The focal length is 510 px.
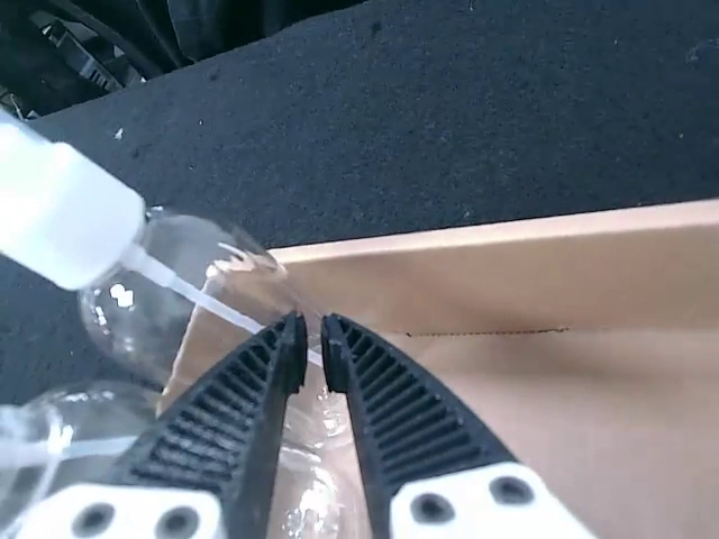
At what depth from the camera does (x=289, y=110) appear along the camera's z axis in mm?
284

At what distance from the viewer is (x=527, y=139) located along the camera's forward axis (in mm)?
200

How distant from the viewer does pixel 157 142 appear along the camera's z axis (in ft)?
1.114

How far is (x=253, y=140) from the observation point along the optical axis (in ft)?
0.934

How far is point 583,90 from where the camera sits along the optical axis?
0.200 m

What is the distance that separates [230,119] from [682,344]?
25.9cm

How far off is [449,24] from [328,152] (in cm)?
9.0

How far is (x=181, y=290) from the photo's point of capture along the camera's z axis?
124mm

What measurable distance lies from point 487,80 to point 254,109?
14.0 centimetres

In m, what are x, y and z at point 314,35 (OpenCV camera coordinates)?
(-0.024, -0.137, 0.311)

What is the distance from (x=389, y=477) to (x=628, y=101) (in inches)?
6.68

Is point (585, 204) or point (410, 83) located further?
point (410, 83)

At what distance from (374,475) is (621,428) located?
8.5 centimetres

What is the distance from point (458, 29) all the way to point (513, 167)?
0.097m

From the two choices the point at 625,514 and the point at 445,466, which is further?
the point at 625,514

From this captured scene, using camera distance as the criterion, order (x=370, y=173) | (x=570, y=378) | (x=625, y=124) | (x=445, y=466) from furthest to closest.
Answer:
(x=370, y=173), (x=625, y=124), (x=570, y=378), (x=445, y=466)

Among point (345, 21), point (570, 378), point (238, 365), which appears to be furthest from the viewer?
point (345, 21)

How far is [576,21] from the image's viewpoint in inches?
8.65

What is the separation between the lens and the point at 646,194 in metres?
0.166

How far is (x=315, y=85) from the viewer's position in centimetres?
28.5

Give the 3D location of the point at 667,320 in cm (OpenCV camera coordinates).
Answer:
(8.7, 1.6, 14.1)

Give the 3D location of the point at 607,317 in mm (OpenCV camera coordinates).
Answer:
(73, 16, 146)

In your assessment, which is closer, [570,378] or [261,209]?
[570,378]
